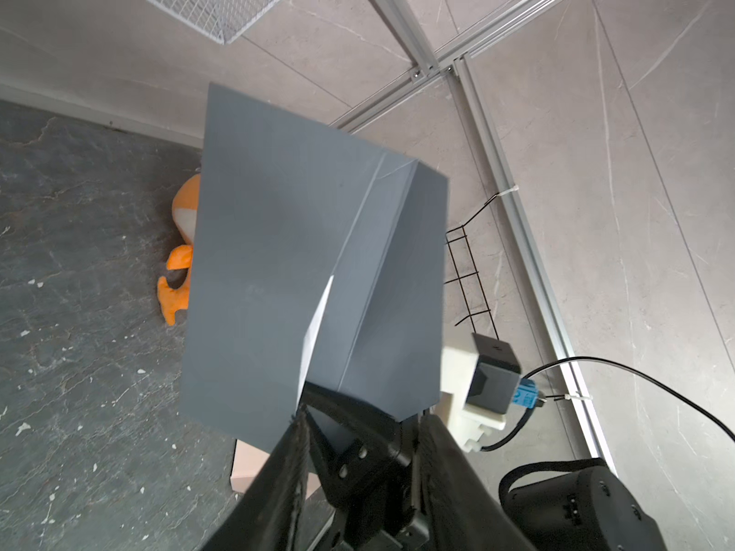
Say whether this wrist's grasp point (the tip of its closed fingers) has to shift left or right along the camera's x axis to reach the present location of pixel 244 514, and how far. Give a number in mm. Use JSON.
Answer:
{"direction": "left", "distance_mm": 24}

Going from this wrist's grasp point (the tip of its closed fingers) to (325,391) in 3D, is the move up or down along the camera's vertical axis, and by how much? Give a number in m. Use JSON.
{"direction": "down", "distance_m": 0.020}

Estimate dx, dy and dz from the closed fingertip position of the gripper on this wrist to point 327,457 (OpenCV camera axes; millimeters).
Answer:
(-23, 53, 87)

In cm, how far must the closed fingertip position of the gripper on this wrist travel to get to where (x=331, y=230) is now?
9.7

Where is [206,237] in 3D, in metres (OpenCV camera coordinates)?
(-0.096, -0.022, 0.181)

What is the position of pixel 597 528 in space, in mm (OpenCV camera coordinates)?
(113, 116, 156)

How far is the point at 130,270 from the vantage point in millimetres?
430

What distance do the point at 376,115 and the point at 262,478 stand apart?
750 mm

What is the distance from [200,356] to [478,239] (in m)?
0.57

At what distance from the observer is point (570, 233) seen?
56.2cm

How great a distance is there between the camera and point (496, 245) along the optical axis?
24.61 inches

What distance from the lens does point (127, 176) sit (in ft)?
1.51

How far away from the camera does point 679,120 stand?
47.6cm

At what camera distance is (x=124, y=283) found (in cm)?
42.1

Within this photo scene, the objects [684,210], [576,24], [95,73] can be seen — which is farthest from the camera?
[576,24]

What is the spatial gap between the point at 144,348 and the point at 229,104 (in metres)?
0.40

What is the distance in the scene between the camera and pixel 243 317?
19.0 centimetres

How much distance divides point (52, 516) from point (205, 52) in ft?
1.79

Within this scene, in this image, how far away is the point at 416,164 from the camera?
0.15m

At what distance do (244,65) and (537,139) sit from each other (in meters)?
0.53

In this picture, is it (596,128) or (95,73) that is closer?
(95,73)

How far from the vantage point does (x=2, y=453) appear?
299 millimetres

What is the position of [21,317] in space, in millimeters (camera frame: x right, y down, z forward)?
(-374, 42, 331)

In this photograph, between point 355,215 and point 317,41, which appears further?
point 317,41

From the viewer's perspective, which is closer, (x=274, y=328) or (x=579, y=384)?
(x=274, y=328)

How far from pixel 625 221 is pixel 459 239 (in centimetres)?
27.8

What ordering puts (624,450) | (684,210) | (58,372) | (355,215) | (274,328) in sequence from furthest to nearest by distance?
(624,450)
(684,210)
(58,372)
(274,328)
(355,215)
